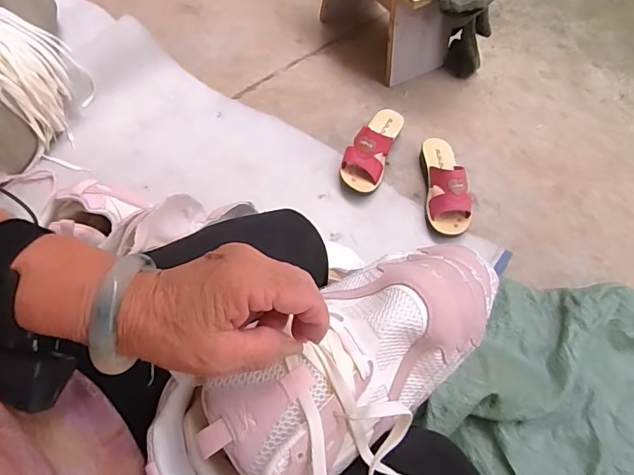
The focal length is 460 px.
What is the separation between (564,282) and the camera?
2.815 ft

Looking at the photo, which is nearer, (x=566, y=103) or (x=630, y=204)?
(x=630, y=204)

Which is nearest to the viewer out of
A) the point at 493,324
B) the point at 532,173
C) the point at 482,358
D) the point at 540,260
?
the point at 482,358

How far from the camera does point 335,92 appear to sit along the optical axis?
3.446 ft

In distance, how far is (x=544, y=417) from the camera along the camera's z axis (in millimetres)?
712

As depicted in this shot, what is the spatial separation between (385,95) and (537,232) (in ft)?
1.47

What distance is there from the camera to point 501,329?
2.556 feet

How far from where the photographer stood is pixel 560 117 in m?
1.07

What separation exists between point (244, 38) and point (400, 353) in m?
1.03

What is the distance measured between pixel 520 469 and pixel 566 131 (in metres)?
0.74

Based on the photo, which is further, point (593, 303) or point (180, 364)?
point (593, 303)

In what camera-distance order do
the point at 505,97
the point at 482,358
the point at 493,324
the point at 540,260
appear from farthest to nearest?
the point at 505,97 > the point at 540,260 > the point at 493,324 > the point at 482,358

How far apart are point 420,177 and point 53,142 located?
0.74 meters

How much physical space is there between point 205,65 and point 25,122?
404mm

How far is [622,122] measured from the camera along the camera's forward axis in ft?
3.46

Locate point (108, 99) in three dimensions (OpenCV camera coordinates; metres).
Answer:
(-0.459, -0.304, 1.005)

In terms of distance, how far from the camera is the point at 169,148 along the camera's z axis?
938 mm

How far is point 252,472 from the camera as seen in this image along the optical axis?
0.29 m

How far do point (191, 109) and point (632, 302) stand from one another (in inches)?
36.00

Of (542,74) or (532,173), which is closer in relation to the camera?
(532,173)

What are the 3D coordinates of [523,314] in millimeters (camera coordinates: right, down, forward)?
(352, 132, 780)

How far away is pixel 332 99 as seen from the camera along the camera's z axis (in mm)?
1040

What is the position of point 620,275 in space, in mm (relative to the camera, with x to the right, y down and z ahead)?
(575, 73, 863)
